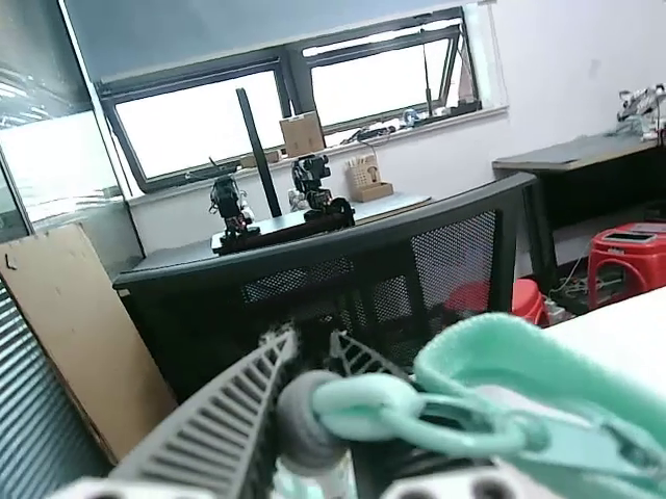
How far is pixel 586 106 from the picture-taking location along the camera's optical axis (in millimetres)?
2366

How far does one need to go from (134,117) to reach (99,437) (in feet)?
5.120

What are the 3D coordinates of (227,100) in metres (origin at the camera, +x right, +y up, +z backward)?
(-0.504, 0.702, -2.216)

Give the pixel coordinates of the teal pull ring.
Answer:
[364,406]

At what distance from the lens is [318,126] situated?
219.8cm

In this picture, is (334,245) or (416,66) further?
(416,66)

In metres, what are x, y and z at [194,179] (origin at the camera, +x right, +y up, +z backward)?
(-0.633, 0.317, -2.122)

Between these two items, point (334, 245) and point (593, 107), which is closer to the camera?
point (334, 245)

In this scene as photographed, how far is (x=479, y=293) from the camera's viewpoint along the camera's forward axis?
58.8 cm

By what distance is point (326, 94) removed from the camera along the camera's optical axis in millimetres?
2318

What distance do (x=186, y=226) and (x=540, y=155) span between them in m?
1.684

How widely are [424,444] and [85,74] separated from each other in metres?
2.170

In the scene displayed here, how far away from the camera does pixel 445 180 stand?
7.716 feet

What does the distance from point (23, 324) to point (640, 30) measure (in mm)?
2838

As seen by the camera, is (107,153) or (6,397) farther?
(107,153)

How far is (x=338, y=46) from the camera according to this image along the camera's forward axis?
2.258m

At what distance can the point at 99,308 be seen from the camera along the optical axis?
1.164 m

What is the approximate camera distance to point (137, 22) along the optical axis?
199.3cm
